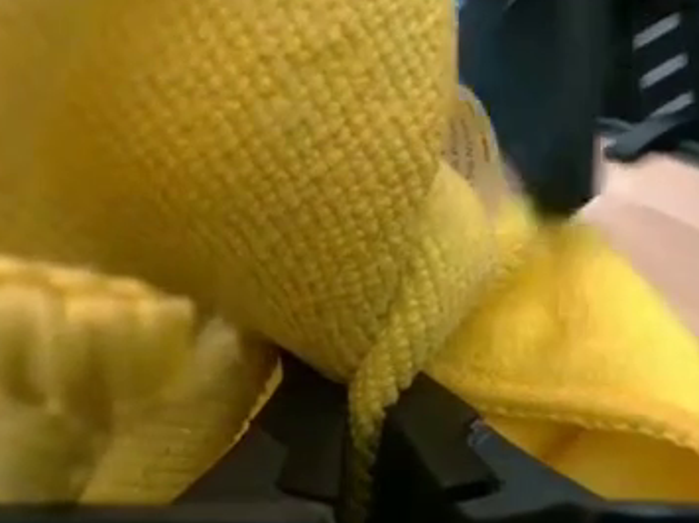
Between pixel (540, 303) and pixel (483, 42), the lens is nearest to pixel (540, 303).
The camera's distance to pixel (168, 264) comes out to 83 millimeters.
Of pixel (589, 423) and pixel (91, 347), the camera is closer to pixel (91, 347).
The distance from the camera to pixel (44, 333) is 76 millimeters.
The distance from the camera to pixel (440, 95) is 83 millimeters.
From pixel (91, 347) to pixel (589, 423) it is 73 millimeters.
The straight-line distance between pixel (168, 264) and pixel (483, 42) is 93 millimeters.
